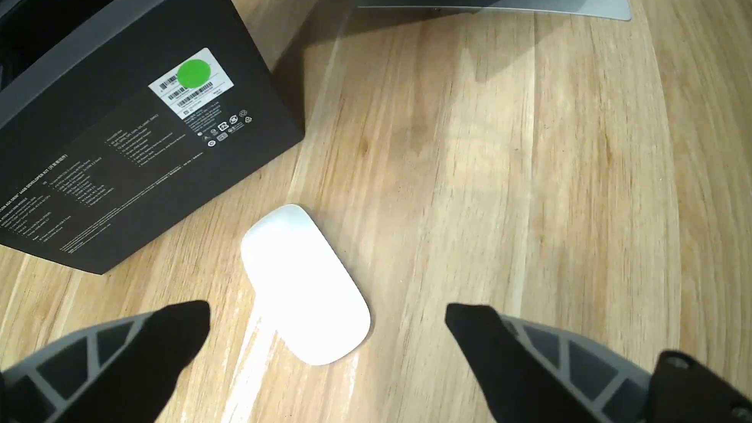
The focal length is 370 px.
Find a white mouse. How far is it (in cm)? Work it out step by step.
Position in the image: (304, 288)
Endpoints: (258, 221), (345, 354)
Apparent size = √((345 − 258)² + (354 − 221)²) = 159 px
Actual size ≈ 11.3 cm
Distance = focal length × actual size ÷ apparent size = 370 × 11.3 ÷ 159 = 26.3 cm
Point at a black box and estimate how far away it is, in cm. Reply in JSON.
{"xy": [110, 98], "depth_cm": 18.8}
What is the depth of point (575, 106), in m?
0.251
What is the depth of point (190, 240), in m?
0.294
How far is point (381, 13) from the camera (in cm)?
33.3
